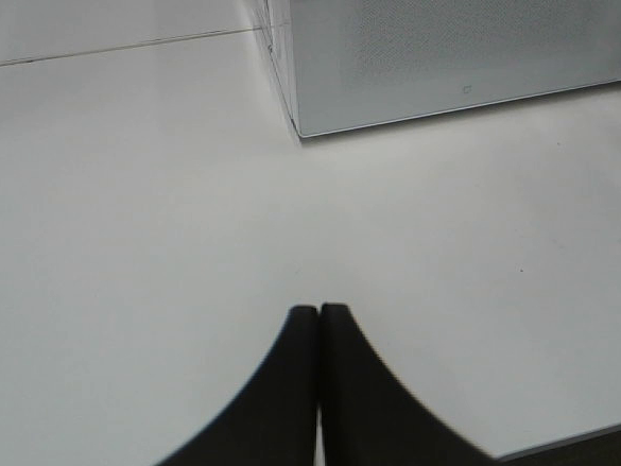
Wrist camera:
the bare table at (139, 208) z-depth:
471 mm.
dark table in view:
No.
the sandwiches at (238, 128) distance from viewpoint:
Not in view.
